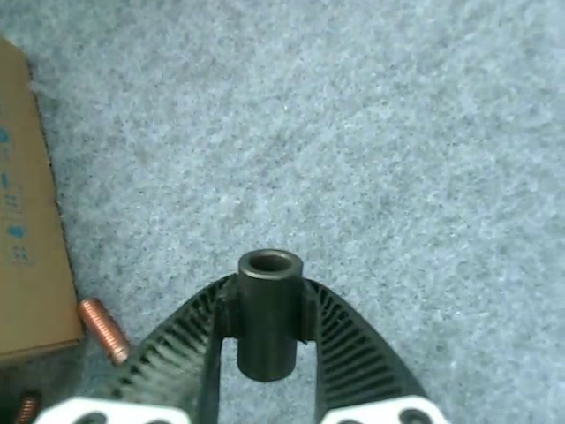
Along the viewing direction, how far away is the surface at column 179, row 278? Answer in a sentence.
=> That's 172 millimeters.
Given 70 millimeters, is the surface at column 330, row 166 nearer the camera than that? Write 1 for yes and 0 for no.
=> 0
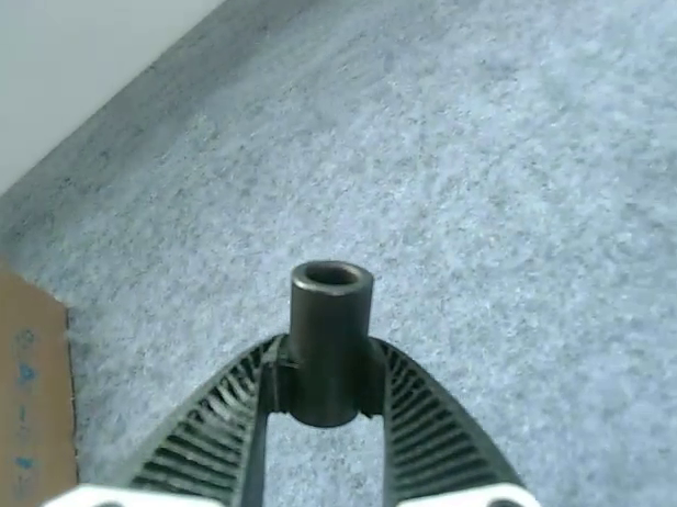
Along the viewing direction, how far away is the surface at column 281, row 284? Answer in a sentence.
=> That's 229 millimeters.
Given 400 millimeters, is the surface at column 135, row 239 nearer the camera than that? Write 1 for yes and 0 for no.
=> 1
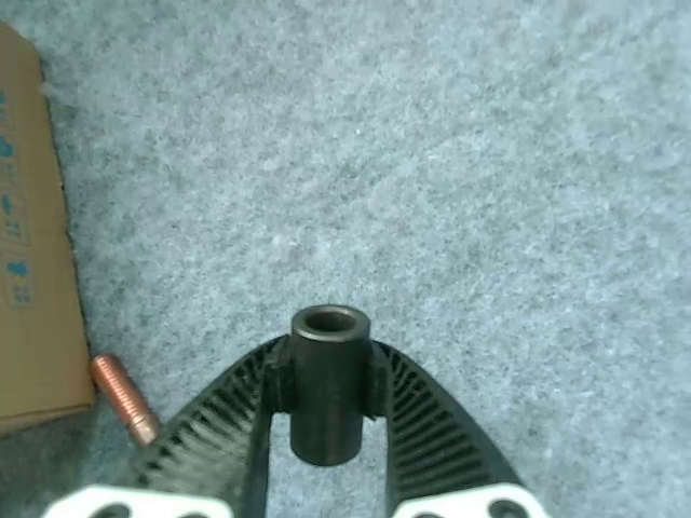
Along the viewing direction, how far away is the box wall seen at column 31, row 270? Answer in a sentence.
=> That's 163 millimeters.
Given 66 millimeters, is the surface at column 530, row 231 nearer the camera than that? Write 1 for yes and 0 for no.
=> 0
